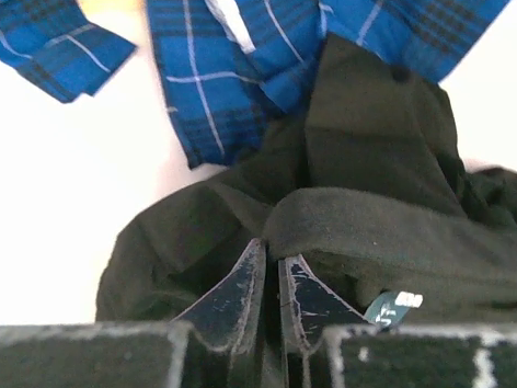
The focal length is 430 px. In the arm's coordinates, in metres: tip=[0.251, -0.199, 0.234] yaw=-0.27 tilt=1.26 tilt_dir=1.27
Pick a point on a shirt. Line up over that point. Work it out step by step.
Shirt: pixel (244, 9)
Where the gripper would land: (271, 252)
Offset right in the image ≈ -0.011 m
Offset up in the image ≈ 0.260 m
Image right, in the arm's axes = (cos(yaw), sin(yaw)) = (cos(-0.27), sin(-0.27)) = (0.964, -0.267)
Image up, in the arm's axes = (-sin(yaw), cos(yaw)) = (0.267, 0.964)
Move = offset right × image right + offset up × image up = -0.011 × (0.964, -0.267) + 0.260 × (0.267, 0.964) = (0.059, 0.254) m
Goal = tip + move = (0.251, -0.199) + (0.059, 0.254) = (0.310, 0.055) m
Length of the move = √(0.059² + 0.254²) = 0.261 m
Lined up already (within 0.02 m)? 0.261 ≥ 0.02, so no
